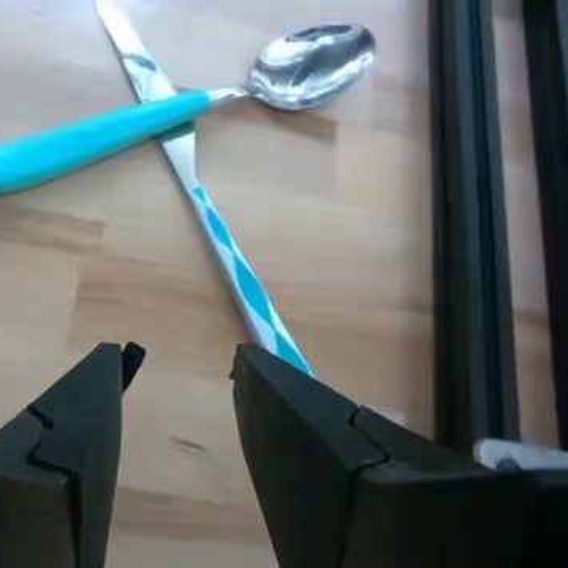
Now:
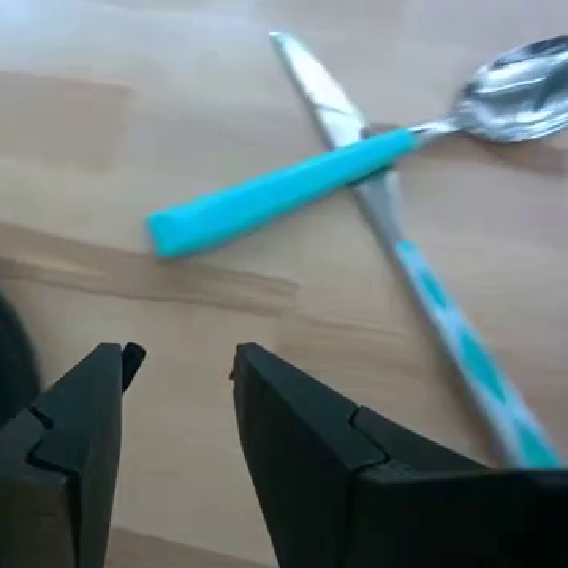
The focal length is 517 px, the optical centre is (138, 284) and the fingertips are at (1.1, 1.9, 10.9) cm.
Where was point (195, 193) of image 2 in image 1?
[9, 136]
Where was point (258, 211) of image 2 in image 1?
[70, 156]
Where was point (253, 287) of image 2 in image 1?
[62, 226]
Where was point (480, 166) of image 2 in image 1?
[263, 128]
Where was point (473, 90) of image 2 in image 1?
[261, 63]
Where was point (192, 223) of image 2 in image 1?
[5, 165]
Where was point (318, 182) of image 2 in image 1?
[127, 133]
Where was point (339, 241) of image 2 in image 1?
[143, 186]
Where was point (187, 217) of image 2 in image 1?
[0, 159]
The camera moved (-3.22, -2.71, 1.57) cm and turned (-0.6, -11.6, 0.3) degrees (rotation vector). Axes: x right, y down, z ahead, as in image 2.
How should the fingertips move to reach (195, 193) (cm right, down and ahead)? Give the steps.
In image 1: (9, 136)
Lens distortion: small
Without the rotation = (9, 136) rotated by (0.6, 11.6, -0.3) degrees = (115, 135)
Shift in x = 115 - 195 = -80 px
Pixels from centre = 115 - 138 = -23 px
Depth = (focal length * move right - pixels from centre * move ahead) / shift = (517 * (-3.22) - (-23) * 1.57) / (-80) = (-1664.74 - (-36.11)) / (-80) = -1628.63 / (-80) = 20.4 cm
Right of the camera = (x - centre x) * depth / focal length = (195 - 138) * 20.4 / 517 = 2.2 cm
Down from the camera = (y - centre y) * depth / focal length = (193 - 284) * 20.4 / 517 = -3.6 cm
Offset = (right, down, depth) - fingertips = (2.2, -3.6, 20.4) - (1.1, 1.9, 10.9) = (1.1, -5.5, 9.5) cm
If I closed now, would that point be between the fingertips? no
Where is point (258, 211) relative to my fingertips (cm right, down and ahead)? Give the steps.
In image 1: (70, 156)
Lens distortion: small
Without the rotation = (70, 156) rotated by (0.6, 11.6, -0.3) degrees = (174, 151)
Shift in x = 174 - 258 = -84 px
Pixels from centre = 174 - 138 = 36 px
Depth = (focal length * move right - pixels from centre * move ahead) / shift = (517 * (-3.22) - 36 * 1.57) / (-84) = (-1664.74 - 56.52) / (-84) = -1721.26 / (-84) = 20.5 cm
Right of the camera = (x - centre x) * depth / focal length = (258 - 138) * 20.5 / 517 = 4.8 cm
Down from the camera = (y - centre y) * depth / focal length = (211 - 284) * 20.5 / 517 = -2.9 cm
Offset = (right, down, depth) - fingertips = (4.8, -2.9, 20.5) - (1.1, 1.9, 10.9) = (3.7, -4.8, 9.6) cm
If I closed now, would that point be between the fingertips? no
